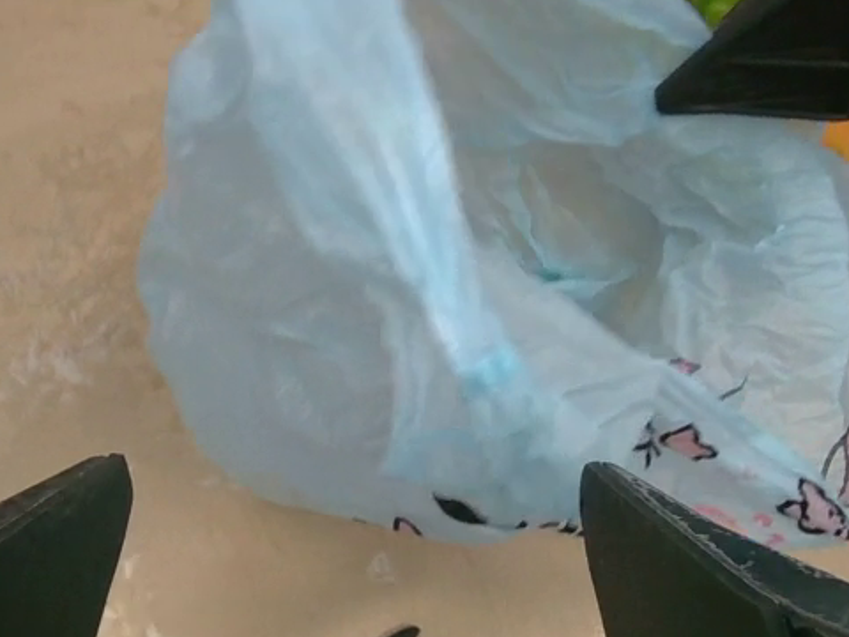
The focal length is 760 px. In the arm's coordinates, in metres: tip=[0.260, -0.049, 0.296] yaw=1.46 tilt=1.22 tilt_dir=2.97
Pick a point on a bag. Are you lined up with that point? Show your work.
Bag: pixel (549, 234)
Going straight down, the gripper lands at: (275, 586)
Gap right in the picture ≈ 0.137 m
Gap up in the picture ≈ 0.186 m
Picture right, in the arm's axes = (cos(yaw), sin(yaw)) = (cos(1.46), sin(1.46)) = (0.111, 0.994)
Picture up, in the arm's axes = (-sin(yaw), cos(yaw)) = (-0.994, 0.111)
Move = gap right × picture right + gap up × picture up = 0.137 × (0.111, 0.994) + 0.186 × (-0.994, 0.111) = (-0.170, 0.157) m
Target = tip + move = (0.260, -0.049) + (-0.170, 0.157) = (0.090, 0.108) m
Distance to move = √((-0.170)² + 0.157²) = 0.231 m
Lined up (within 0.02 m)? 0.231 ≥ 0.02, so no
